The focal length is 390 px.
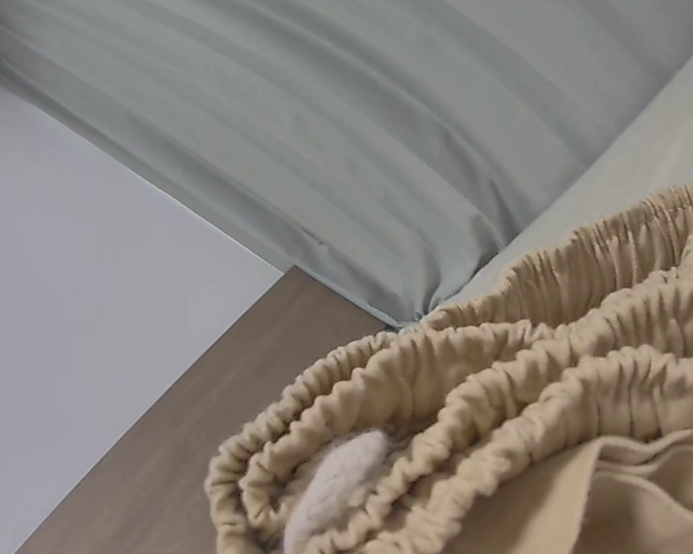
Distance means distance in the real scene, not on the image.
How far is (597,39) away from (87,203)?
63.27 inches

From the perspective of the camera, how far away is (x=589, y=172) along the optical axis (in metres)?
0.784

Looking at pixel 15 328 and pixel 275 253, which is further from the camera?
pixel 275 253

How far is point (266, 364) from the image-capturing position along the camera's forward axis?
1110 mm

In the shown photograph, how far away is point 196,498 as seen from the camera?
80.3cm

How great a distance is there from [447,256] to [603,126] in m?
0.532

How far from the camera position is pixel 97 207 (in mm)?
1297

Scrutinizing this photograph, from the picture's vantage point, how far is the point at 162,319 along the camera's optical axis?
112.5cm

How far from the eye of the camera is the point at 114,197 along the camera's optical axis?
1354 mm

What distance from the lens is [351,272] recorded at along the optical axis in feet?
4.356

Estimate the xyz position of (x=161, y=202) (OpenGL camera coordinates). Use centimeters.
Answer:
(-70.8, 30.4, -142.6)

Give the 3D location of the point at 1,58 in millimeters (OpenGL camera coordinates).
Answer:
(-1676, 1177, -1424)

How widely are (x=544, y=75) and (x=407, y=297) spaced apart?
28.99 inches

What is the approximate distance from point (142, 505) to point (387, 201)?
3.351 ft

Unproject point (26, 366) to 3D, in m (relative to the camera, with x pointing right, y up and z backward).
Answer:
(-0.889, -0.224, -0.867)

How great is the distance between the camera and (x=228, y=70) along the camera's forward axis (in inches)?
42.21

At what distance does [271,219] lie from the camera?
1.348 metres

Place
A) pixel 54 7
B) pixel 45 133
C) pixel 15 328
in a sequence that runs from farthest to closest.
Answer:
1. pixel 45 133
2. pixel 54 7
3. pixel 15 328

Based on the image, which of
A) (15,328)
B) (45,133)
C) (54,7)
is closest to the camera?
(15,328)

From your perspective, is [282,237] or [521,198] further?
[282,237]

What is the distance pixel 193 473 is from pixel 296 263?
77.4cm

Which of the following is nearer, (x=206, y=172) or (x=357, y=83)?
(x=357, y=83)

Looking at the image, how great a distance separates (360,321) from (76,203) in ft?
3.745
